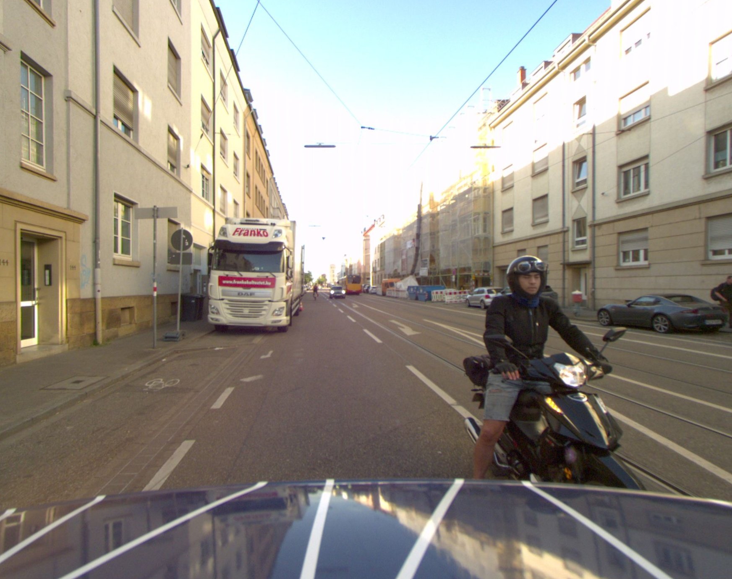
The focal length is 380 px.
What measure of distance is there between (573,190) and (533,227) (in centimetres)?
417

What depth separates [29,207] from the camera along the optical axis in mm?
6307

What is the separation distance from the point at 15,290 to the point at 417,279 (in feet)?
169

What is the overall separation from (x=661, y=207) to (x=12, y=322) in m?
22.0

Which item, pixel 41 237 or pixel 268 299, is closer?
pixel 41 237

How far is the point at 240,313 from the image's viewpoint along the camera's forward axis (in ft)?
36.5

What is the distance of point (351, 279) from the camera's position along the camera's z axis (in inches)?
2295

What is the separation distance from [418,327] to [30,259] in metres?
11.8

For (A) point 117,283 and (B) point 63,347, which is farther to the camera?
(A) point 117,283

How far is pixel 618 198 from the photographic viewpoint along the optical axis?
19785 mm

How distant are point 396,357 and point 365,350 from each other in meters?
1.13

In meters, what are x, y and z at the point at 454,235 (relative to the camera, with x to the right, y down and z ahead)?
(7.81, -4.91, 35.88)

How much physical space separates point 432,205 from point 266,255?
37734mm

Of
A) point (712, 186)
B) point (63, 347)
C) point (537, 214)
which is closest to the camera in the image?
point (63, 347)

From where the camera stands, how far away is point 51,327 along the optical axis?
7.22 meters

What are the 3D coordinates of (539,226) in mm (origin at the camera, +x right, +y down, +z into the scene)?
(11082, -4065, 26131)

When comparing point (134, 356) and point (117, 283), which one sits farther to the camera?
point (117, 283)

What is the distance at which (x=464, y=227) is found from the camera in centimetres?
3353

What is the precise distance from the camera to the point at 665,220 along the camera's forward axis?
56.9ft

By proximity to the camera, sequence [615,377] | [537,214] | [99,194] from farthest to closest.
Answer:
[537,214]
[99,194]
[615,377]

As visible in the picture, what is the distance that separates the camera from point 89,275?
8363 mm

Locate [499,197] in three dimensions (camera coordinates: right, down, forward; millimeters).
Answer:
(10314, -7320, 31614)

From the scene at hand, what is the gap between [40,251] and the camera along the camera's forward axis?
714cm
